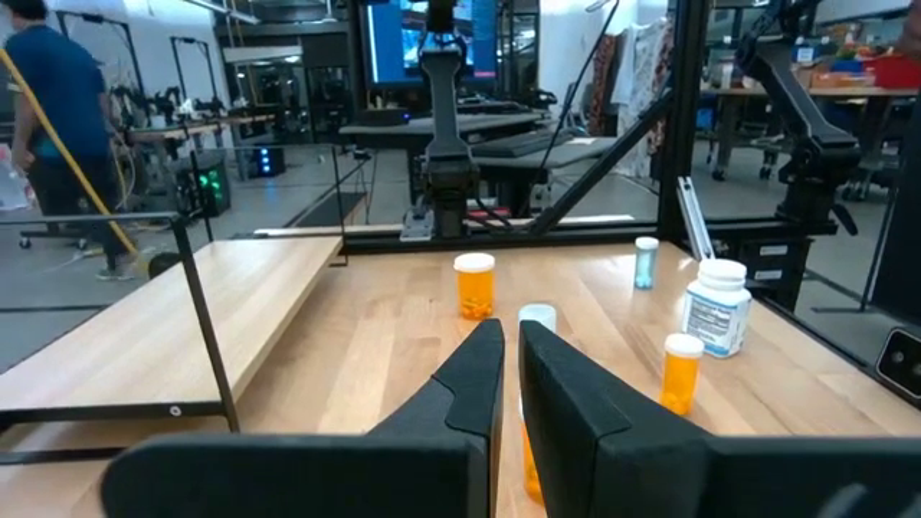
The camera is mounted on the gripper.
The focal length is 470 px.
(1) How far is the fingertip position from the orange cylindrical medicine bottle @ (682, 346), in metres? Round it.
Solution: 0.28
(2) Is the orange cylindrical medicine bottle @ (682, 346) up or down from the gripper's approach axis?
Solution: down
